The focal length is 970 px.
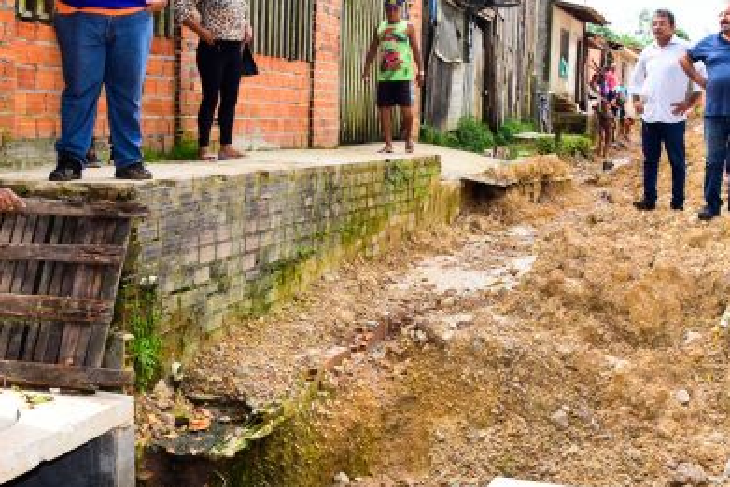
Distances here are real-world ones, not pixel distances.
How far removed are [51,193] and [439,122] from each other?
10.2 m

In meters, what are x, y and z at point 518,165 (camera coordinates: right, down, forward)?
(1.88, -0.97, 11.87)

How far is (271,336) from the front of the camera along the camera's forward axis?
234 inches

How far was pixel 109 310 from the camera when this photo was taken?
4.35 m

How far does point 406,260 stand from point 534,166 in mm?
4396

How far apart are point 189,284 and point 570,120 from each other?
17.2m

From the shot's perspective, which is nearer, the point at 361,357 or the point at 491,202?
the point at 361,357

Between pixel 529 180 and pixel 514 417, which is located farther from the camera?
pixel 529 180

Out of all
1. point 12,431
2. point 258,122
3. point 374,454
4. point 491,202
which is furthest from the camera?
point 491,202

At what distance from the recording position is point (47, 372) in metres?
4.30

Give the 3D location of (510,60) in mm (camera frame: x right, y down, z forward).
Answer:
(2781, -3497, 18318)

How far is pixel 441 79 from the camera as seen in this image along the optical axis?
46.8ft

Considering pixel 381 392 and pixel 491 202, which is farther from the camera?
pixel 491 202

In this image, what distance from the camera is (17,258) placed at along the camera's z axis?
4508 mm

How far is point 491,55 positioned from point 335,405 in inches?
482

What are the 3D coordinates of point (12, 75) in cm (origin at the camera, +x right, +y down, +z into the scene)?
(-195, -93, 537)

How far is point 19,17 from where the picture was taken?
5.50 m

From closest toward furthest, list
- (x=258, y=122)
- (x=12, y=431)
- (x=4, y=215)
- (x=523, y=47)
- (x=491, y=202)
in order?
(x=12, y=431) → (x=4, y=215) → (x=258, y=122) → (x=491, y=202) → (x=523, y=47)

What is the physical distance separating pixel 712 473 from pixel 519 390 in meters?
1.21

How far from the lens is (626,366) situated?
605 cm

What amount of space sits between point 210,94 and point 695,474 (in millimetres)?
3857

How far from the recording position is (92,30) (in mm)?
4889

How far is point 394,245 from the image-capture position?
8.41 m
